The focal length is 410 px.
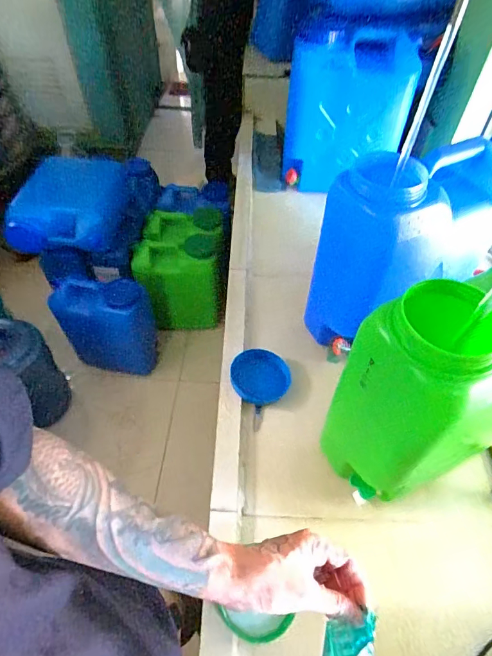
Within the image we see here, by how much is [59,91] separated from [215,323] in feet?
3.318

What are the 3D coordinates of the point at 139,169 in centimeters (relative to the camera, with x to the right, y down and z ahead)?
(-45.1, -66.8, 173.0)

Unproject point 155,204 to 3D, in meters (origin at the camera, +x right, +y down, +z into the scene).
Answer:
(-0.408, -0.556, 1.848)

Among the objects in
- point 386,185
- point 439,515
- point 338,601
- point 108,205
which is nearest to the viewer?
point 338,601

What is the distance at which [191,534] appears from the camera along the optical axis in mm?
365

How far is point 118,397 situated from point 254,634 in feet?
3.913

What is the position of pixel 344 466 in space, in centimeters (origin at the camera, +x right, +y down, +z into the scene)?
(16.9, 23.8, 69.6)

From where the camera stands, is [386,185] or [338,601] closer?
[338,601]

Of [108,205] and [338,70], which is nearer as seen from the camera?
[338,70]

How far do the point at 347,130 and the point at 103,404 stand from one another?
1.322m

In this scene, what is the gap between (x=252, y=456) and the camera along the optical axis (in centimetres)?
78.7

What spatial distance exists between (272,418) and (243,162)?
1219mm

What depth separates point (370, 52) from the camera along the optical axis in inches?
44.36

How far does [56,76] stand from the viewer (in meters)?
1.272

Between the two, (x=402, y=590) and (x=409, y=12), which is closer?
(x=402, y=590)

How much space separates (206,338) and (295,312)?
0.801 meters

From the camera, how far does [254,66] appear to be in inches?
68.23

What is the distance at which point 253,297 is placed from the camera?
1082 millimetres

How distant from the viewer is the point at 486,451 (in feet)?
2.500

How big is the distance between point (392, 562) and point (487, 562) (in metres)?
0.155

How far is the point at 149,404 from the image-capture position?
1.645 m

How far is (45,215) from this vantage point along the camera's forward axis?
1449mm

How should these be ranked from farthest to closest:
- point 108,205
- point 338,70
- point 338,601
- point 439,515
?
point 108,205, point 338,70, point 439,515, point 338,601
